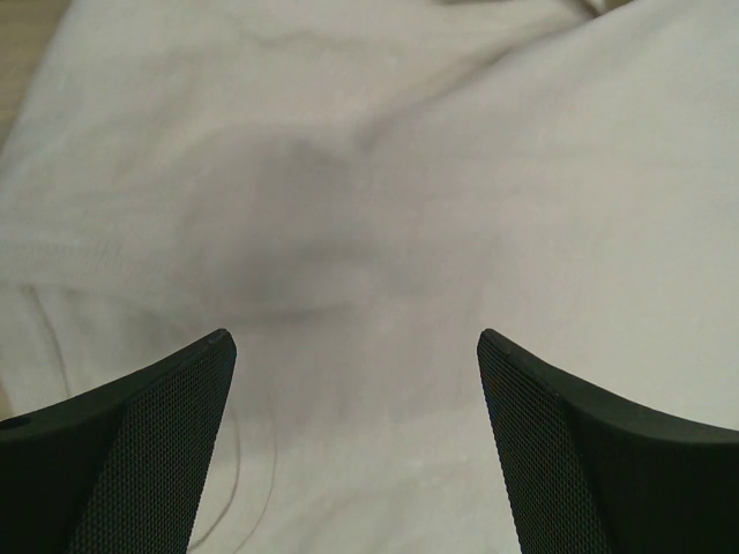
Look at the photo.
The axial distance from the jaws to the cloth at (365, 184) is eight centimetres.
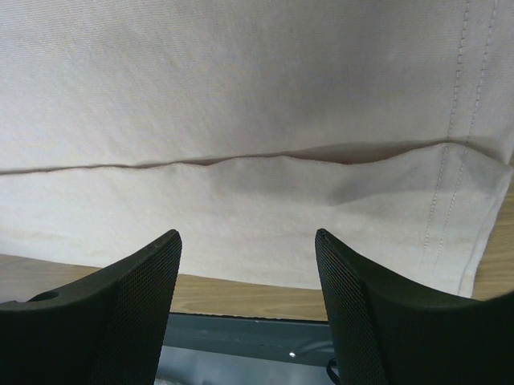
The axial distance from the jaws to the cloth at (246, 216) is three centimetres.
